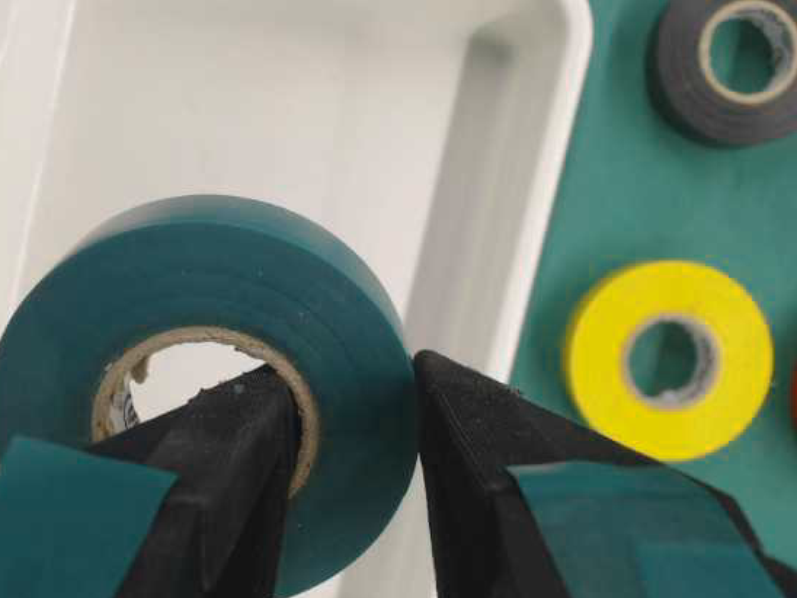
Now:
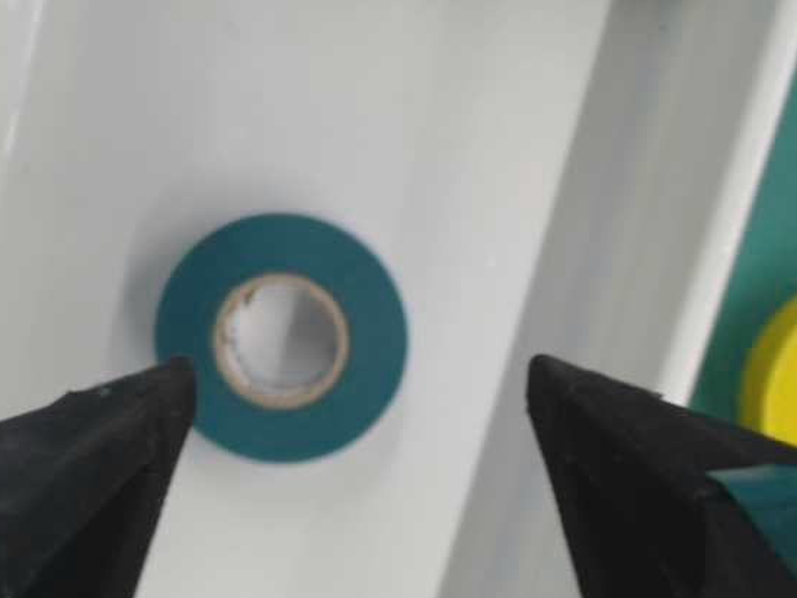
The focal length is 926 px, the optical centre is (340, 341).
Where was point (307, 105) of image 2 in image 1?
[246, 165]
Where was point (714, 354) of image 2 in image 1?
[543, 333]
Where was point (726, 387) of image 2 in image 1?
[552, 356]
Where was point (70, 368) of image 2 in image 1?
hidden
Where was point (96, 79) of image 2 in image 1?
[95, 151]
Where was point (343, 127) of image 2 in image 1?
[272, 180]
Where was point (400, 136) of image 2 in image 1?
[313, 184]
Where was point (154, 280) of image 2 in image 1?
hidden
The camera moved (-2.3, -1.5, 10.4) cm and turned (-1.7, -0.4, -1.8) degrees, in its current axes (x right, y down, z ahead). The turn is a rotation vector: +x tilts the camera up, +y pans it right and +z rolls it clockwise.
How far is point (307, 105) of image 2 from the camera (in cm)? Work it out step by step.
Same point in image 1: (246, 165)
Lens distortion: small
Corrected for the turn = (246, 165) rotated by (1.7, 0.4, 1.8) degrees = (258, 134)
Shift in x = 258 - 307 = -49 px
Pixels from centre = 258 - 340 = -82 px
Depth = (focal length * move right - pixels from centre * move ahead) / shift = (926 * (-2.3) - (-82) * 10.4) / (-49) = (-2129.8 - (-852.8)) / (-49) = -1277 / (-49) = 26.1 cm
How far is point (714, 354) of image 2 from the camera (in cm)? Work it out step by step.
Same point in image 1: (543, 333)
Lens distortion: small
Corrected for the turn = (543, 333) rotated by (1.7, 0.4, 1.8) degrees = (550, 312)
Shift in x = 550 - 714 = -164 px
Pixels from centre = 550 - 340 = 210 px
Depth = (focal length * move right - pixels from centre * move ahead) / shift = (926 * (-2.3) - 210 * 10.4) / (-164) = (-2129.8 - 2184) / (-164) = -4313.8 / (-164) = 26.3 cm
